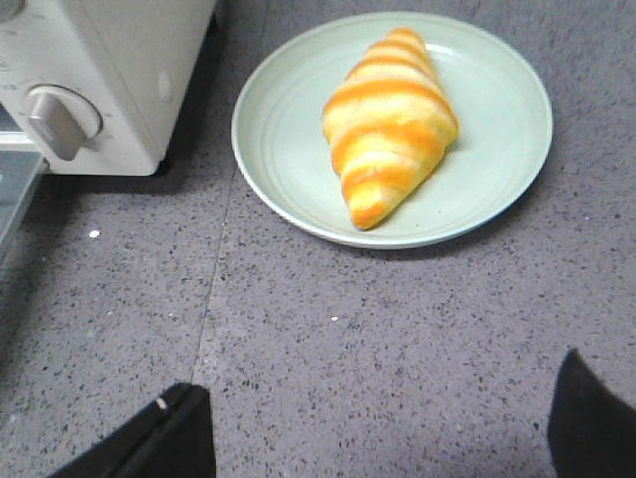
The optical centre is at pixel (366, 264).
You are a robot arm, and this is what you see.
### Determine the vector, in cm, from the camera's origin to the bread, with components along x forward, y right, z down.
(32.5, 1.3, -8.4)

